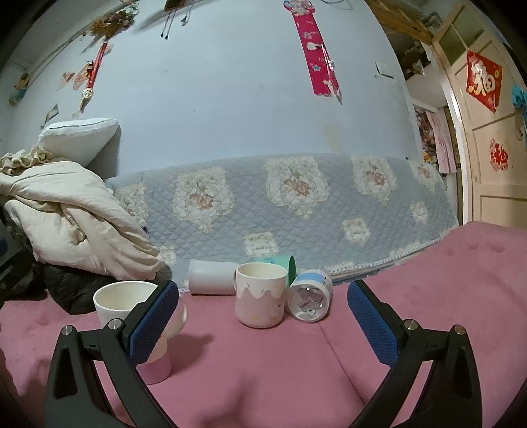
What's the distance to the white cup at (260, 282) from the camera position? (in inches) 11.0 inches.
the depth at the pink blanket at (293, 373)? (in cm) I'd say 19.1 centimeters.
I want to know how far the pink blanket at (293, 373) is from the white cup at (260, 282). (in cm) Just about 13.7 centimeters.
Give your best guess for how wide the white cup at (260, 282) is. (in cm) I'd estimate 7.7 centimeters.
